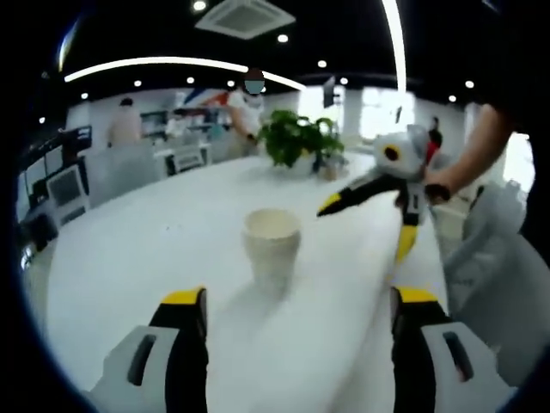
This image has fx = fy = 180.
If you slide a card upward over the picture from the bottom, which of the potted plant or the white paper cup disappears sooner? the white paper cup
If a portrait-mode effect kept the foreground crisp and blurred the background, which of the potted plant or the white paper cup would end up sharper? the white paper cup
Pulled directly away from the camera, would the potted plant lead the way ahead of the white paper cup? yes
